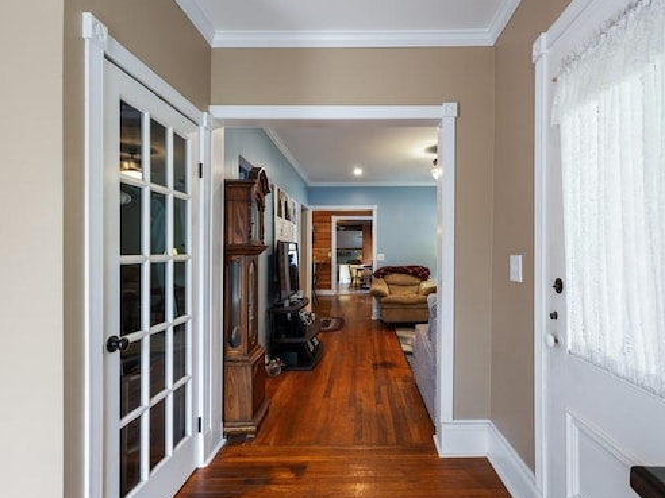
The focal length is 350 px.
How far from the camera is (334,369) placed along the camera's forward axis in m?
3.63

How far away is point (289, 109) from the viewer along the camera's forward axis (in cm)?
210

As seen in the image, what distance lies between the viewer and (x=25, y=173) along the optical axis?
114cm

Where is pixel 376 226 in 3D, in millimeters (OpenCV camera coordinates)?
(914, -453, 6875)

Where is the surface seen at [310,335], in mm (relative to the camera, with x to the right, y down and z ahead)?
(-222, 961, 3885)

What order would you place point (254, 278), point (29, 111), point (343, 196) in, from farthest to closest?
point (343, 196)
point (254, 278)
point (29, 111)

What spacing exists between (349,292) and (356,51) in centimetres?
752

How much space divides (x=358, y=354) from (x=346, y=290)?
540 centimetres

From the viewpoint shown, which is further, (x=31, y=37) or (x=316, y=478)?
(x=316, y=478)

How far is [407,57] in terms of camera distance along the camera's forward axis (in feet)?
6.73

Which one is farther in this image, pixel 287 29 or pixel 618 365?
pixel 287 29

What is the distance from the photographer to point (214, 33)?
7.01 feet

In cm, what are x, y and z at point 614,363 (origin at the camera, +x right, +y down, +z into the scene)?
(84, 34, 95)

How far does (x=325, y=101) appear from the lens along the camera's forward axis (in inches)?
82.3

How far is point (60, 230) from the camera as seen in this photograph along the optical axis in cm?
113

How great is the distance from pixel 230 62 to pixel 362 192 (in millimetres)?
4962

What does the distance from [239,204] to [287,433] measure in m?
1.55

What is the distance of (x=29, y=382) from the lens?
1.13 m

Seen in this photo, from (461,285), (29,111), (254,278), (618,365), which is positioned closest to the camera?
(618,365)

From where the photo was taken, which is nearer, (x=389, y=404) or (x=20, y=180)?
(x=20, y=180)

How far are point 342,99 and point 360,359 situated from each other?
285 centimetres

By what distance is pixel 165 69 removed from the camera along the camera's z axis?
1.70 m

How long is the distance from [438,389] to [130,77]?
217cm
